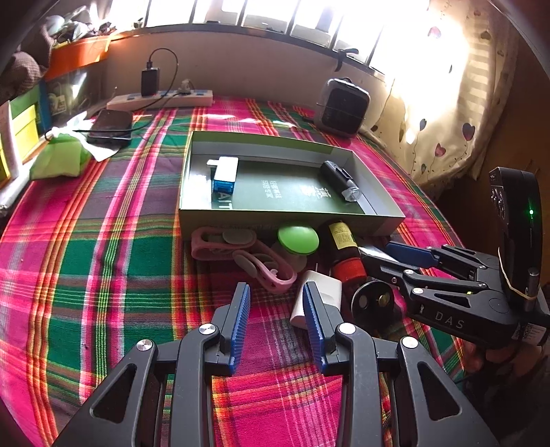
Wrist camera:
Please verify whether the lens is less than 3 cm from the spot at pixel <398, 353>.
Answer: no
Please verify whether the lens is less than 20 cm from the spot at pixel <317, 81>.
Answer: no
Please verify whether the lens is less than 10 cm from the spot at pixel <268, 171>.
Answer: no
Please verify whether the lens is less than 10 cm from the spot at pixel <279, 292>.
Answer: no
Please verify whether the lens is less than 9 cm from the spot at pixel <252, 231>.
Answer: no
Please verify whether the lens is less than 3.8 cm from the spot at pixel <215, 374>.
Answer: no
